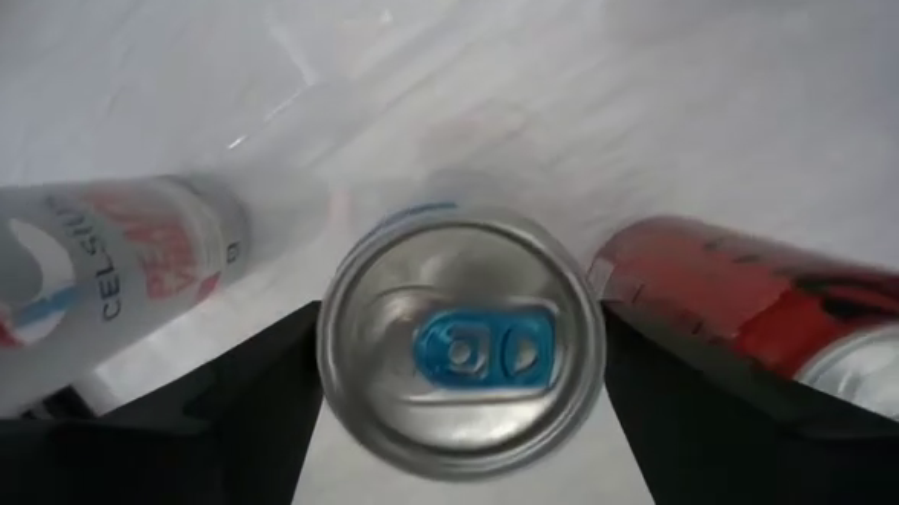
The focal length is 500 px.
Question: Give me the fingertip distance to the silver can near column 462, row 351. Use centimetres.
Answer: 2 cm

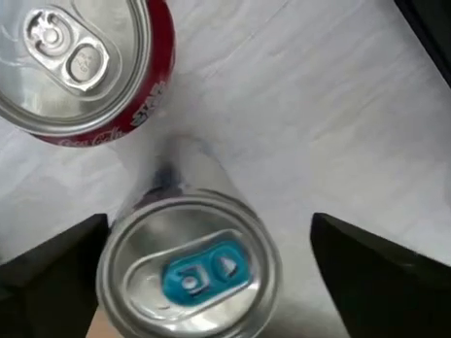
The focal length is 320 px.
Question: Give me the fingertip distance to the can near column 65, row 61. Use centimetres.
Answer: 7 cm

